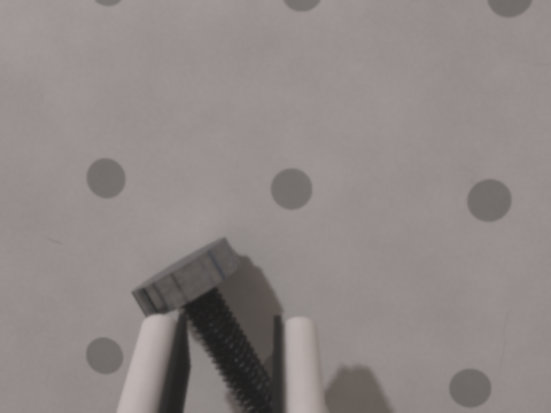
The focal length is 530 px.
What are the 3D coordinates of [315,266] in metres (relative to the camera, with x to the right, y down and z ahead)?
(0.010, 0.015, 0.128)

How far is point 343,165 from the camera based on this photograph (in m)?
0.125

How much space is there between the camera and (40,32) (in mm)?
128

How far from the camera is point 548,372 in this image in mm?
126

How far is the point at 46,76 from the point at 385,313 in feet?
0.330

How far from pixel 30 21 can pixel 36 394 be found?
0.312 feet

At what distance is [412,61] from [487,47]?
0.017 metres

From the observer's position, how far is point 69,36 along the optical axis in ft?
0.417

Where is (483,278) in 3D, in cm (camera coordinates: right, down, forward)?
(4.9, 1.7, 12.5)

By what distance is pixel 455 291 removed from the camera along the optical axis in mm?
126

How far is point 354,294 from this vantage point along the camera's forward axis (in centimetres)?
12.8

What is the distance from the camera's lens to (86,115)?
5.08 inches

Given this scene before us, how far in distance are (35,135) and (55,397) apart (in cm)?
6.8

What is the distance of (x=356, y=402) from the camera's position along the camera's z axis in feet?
0.432
